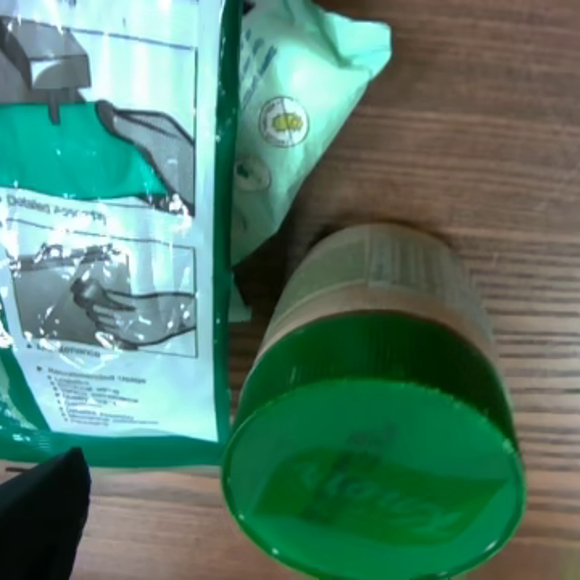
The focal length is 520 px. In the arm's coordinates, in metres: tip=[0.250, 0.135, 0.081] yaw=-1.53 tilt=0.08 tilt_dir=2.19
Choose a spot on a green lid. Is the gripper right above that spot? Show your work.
Green lid: pixel (377, 459)
Spot straight below the gripper: (342, 441)
Error right in the picture ≈ 0.007 m
Error up in the picture ≈ -0.004 m
Picture right, in the arm's axes = (cos(yaw), sin(yaw)) = (cos(-1.53), sin(-1.53)) = (0.041, -0.999)
Picture up, in the arm's axes = (-sin(yaw), cos(yaw)) = (0.999, 0.041)
Move = error right · picture right + error up · picture up = 0.007 · (0.041, -0.999) + (-0.004) · (0.999, 0.041) = (-0.004, -0.007) m
Target = tip + move = (0.250, 0.135) + (-0.004, -0.007) = (0.246, 0.128) m
Distance to move = √((-0.004)² + (-0.007)²) = 0.008 m
Lined up (within 0.02 m)? 0.008 < 0.02, so yes
